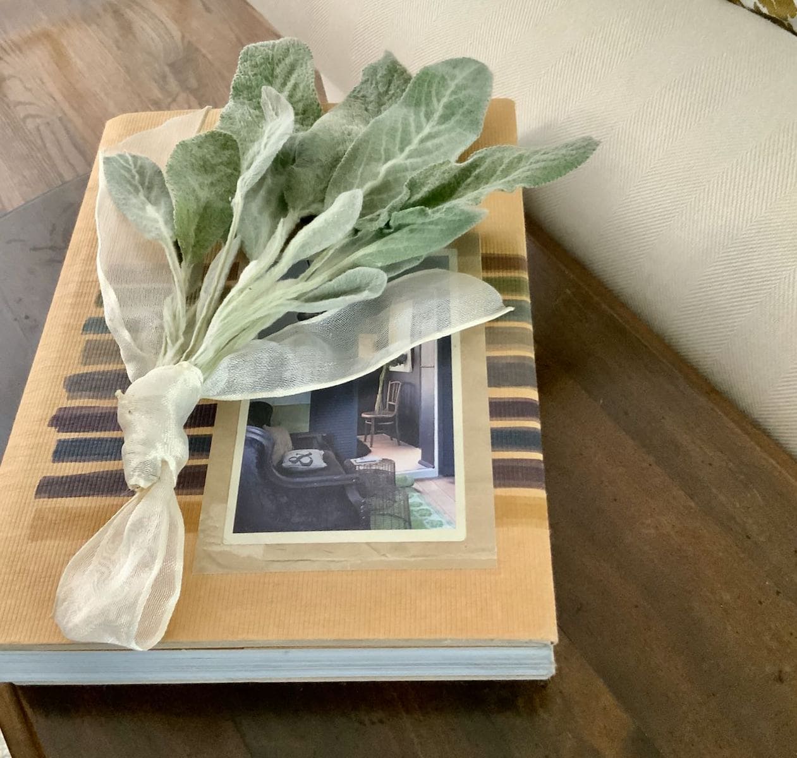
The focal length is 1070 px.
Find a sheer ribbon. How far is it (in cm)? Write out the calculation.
Position in the image: (165, 397)
Endpoints: (54, 616), (433, 270)
Apparent span = √((433 − 54)² + (616 − 270)²) = 513 px
Physical span ≈ 24.1 cm
Distance = focal length × physical span ÷ apparent span = 1070 × 24.1 ÷ 513 = 50.3 cm
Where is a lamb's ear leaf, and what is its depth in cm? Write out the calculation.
Position in the image: (495, 172)
Endpoints: (408, 192), (595, 150)
Apparent span = √((595 − 408)² + (192 − 150)²) = 192 px
Physical span ≈ 9.1 cm
Distance = focal length × physical span ÷ apparent span = 1070 × 9.1 ÷ 192 = 50.7 cm
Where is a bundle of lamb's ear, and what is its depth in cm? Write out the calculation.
Position in the image: (299, 259)
Endpoints: (55, 617), (462, 58)
Apparent span = √((462 − 55)² + (617 − 58)²) = 691 px
Physical span ≈ 33.4 cm
Distance = focal length × physical span ÷ apparent span = 1070 × 33.4 ÷ 691 = 51.7 cm
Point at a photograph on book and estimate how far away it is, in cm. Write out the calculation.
Position in the image: (353, 459)
Endpoints: (229, 503), (454, 424)
Apparent span = √((454 − 229)² + (503 − 424)²) = 238 px
Physical span ≈ 11.2 cm
Distance = focal length × physical span ÷ apparent span = 1070 × 11.2 ÷ 238 = 50.4 cm
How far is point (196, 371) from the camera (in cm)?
47.9
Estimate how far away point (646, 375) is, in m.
0.562
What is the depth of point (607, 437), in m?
0.545
